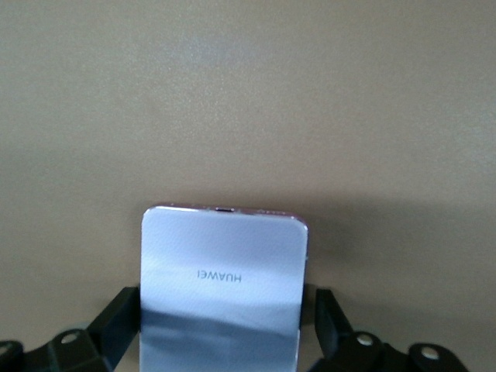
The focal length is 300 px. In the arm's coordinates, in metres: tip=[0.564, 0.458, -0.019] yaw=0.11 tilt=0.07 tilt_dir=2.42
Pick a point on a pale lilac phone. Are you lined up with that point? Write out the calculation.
Pale lilac phone: at (222, 287)
Where the gripper would land: (230, 296)
Offset right in the image ~ 0.001 m
Offset up in the image ~ 0.017 m
Image right, in the arm's axes = (cos(yaw), sin(yaw)) = (cos(0.11), sin(0.11)) = (0.994, 0.110)
Image up, in the arm's axes = (-sin(yaw), cos(yaw)) = (-0.110, 0.994)
Move = offset right * image right + offset up * image up = 0.001 * (0.994, 0.110) + 0.017 * (-0.110, 0.994) = (-0.001, 0.017) m
Target = tip + move = (0.564, 0.458) + (-0.001, 0.017) = (0.563, 0.475) m
Distance to move = sqrt((-0.001)**2 + 0.017**2) = 0.017 m
Lined up (within 0.02 m)? 0.017 < 0.02, so yes
